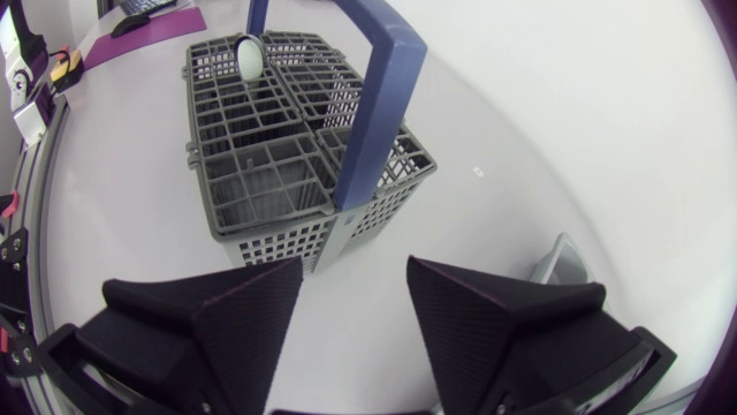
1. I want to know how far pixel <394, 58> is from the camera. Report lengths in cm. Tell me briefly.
Looking through the camera, pixel <394, 58> is about 7 cm away.
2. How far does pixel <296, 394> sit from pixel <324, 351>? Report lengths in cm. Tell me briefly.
Pixel <324, 351> and pixel <296, 394> are 5 cm apart.
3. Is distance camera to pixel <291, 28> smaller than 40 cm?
no
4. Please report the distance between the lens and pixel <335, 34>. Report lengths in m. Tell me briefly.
Pixel <335, 34> sits 0.56 m from the camera.
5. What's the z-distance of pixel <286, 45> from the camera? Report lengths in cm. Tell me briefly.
Relative to the camera, pixel <286, 45> sits at a depth of 23 cm.
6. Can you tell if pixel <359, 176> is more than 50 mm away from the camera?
yes
